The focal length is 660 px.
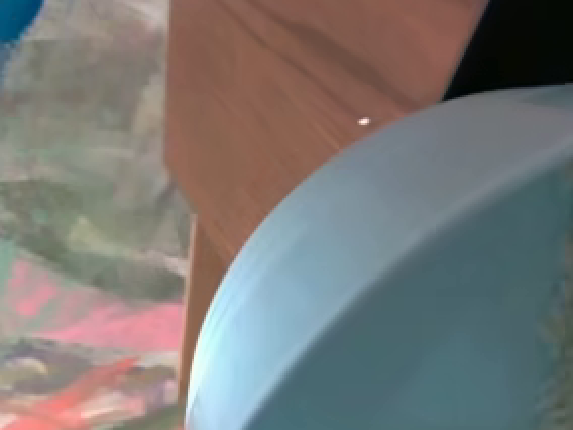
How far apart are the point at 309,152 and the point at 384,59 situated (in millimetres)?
77

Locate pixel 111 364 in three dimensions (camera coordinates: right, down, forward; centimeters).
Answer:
(-20.3, 17.4, 73.6)

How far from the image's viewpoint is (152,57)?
51.2 centimetres

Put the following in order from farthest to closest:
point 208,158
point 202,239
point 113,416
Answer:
point 113,416, point 202,239, point 208,158

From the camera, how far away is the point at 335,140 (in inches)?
12.70

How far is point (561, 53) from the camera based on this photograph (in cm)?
19.6

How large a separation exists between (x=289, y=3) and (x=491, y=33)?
167 millimetres

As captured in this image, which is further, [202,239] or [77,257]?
[202,239]

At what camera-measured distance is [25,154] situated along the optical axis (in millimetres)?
508

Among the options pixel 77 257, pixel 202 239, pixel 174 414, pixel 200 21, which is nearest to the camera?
pixel 200 21

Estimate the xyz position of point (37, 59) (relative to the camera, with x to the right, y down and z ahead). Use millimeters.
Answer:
(-182, -114, 465)

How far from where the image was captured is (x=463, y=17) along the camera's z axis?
24.1 centimetres

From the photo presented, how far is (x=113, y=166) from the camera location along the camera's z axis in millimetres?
560

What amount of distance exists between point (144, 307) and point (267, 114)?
0.387 meters

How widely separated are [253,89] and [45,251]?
0.986ft

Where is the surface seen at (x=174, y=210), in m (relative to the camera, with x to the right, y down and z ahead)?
(-0.110, -0.004, 0.630)

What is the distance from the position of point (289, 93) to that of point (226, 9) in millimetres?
82

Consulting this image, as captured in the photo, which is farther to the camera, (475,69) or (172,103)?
(172,103)

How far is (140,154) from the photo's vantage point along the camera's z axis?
0.566 metres

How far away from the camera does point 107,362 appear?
0.730 meters

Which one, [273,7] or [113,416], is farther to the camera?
[113,416]

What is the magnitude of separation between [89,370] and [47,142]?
322mm

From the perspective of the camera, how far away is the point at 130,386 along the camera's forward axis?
2.570 feet
